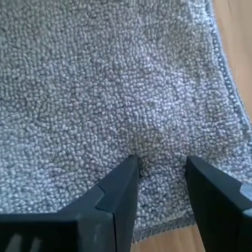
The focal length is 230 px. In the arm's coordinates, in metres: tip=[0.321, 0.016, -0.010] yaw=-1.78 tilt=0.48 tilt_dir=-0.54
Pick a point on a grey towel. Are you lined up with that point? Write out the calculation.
Grey towel: pixel (90, 84)
Going straight down, the gripper lands at: (162, 165)
Offset right in the image ≈ -0.035 m
Offset up in the image ≈ 0.038 m
Image right, in the arm's axes = (cos(yaw), sin(yaw)) = (cos(-1.78), sin(-1.78)) = (-0.208, -0.978)
Image up, in the arm's axes = (-sin(yaw), cos(yaw)) = (0.978, -0.208)
Move = offset right * image right + offset up * image up = -0.035 * (-0.208, -0.978) + 0.038 * (0.978, -0.208) = (0.044, 0.026) m
Target = tip + move = (0.321, 0.016) + (0.044, 0.026) = (0.365, 0.042) m
Distance to move = sqrt(0.044^2 + 0.026^2) = 0.051 m
Lined up (within 0.02 m)? 0.051 >= 0.02, so no
